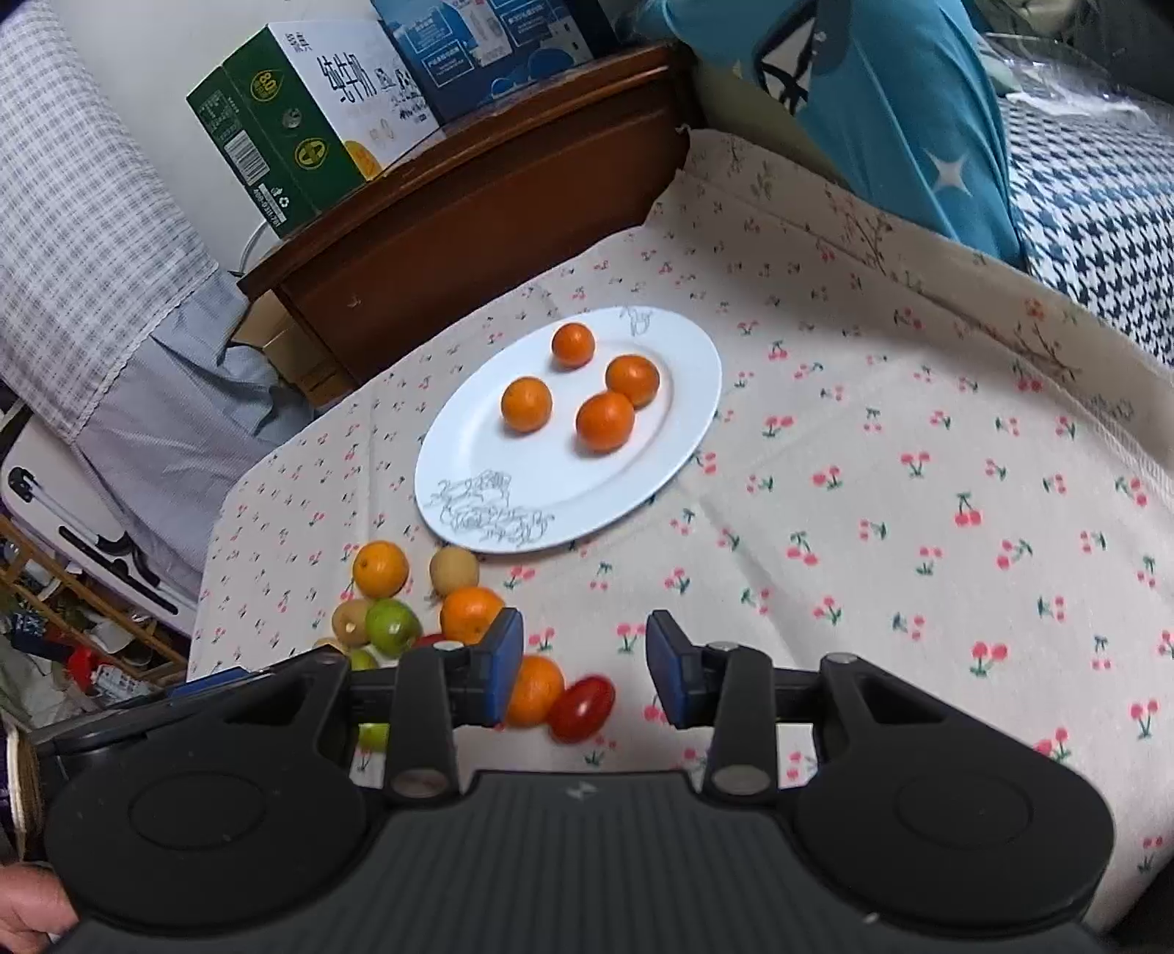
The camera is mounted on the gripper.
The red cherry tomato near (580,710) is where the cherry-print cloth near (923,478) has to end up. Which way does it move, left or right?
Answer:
left
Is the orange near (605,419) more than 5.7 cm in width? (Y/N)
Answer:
N
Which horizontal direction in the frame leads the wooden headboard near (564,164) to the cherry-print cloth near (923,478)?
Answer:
right
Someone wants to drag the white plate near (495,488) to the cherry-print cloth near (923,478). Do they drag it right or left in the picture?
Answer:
right
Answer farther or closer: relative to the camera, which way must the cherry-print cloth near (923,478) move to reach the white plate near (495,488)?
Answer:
farther
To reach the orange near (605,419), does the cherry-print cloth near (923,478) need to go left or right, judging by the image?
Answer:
left
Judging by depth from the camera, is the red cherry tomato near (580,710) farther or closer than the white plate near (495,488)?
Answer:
closer
